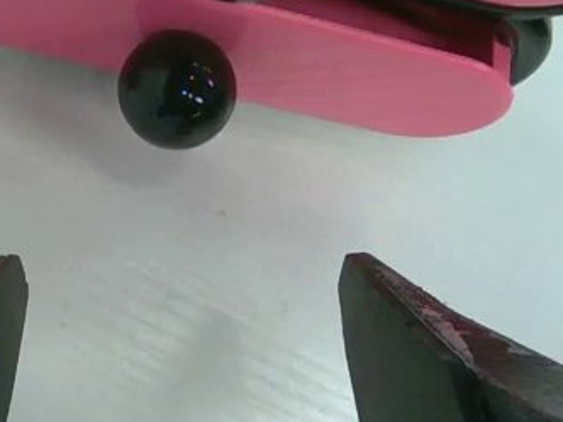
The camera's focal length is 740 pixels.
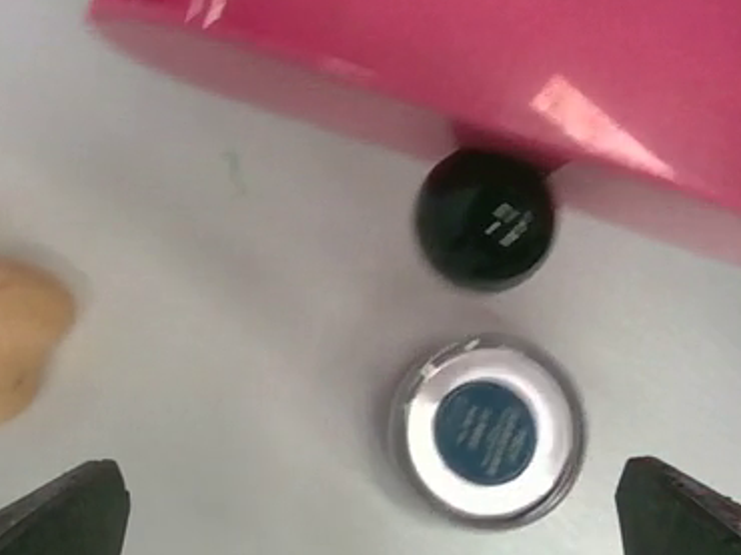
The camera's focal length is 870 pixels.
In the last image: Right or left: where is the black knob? right
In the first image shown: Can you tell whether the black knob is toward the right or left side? left
